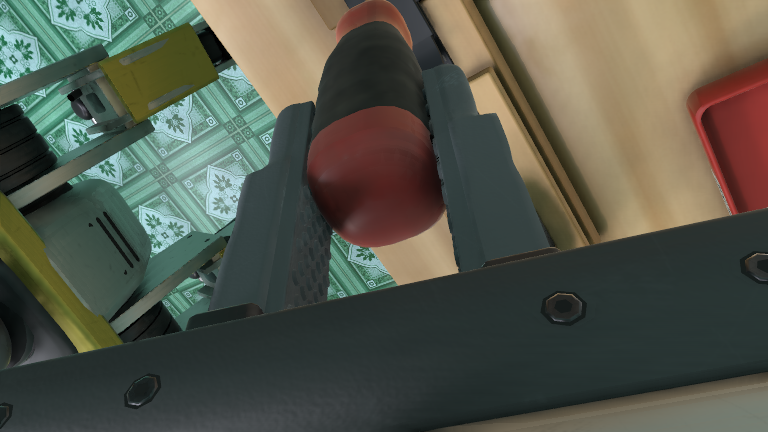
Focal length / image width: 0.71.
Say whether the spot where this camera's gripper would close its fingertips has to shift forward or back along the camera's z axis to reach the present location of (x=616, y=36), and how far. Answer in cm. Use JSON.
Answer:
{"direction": "forward", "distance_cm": 18.3}

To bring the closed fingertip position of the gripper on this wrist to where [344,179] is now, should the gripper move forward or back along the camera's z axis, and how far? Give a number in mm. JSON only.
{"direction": "back", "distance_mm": 35}

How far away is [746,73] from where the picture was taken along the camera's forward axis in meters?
0.32

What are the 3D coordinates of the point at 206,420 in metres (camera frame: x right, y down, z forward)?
(-0.020, 0.023, 0.061)

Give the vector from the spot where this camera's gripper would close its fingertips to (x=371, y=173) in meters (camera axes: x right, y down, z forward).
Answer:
(0.000, 0.018, -0.036)

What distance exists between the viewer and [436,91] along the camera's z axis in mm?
131

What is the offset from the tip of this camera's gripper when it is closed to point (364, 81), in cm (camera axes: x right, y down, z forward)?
(-0.3, -0.5, -1.9)

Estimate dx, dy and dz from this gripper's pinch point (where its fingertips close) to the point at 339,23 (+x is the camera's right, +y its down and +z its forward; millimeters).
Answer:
(-13, -38, 35)

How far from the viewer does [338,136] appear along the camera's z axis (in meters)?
0.12

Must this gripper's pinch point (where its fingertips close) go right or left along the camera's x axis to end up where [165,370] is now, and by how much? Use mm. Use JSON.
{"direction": "left", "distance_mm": 25}

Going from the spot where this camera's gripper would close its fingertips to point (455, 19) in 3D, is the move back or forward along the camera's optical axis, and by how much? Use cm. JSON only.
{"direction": "forward", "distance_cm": 17.1}

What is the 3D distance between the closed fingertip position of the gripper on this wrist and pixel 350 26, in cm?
4.4

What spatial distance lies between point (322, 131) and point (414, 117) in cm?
2.1

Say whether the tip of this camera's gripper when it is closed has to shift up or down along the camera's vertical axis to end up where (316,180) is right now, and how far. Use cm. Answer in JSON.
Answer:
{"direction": "down", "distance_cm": 1.9}

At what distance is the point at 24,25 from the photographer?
4.514 feet

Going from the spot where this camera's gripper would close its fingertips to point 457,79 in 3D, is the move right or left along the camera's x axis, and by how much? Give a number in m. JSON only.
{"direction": "right", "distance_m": 0.020}

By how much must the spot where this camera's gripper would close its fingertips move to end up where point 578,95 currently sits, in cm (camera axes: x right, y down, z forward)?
(12.9, -5.1, 20.7)

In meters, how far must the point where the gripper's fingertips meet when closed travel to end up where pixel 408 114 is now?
0.03

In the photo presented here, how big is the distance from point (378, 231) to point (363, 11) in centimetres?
9.0

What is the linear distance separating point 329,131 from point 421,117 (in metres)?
0.02
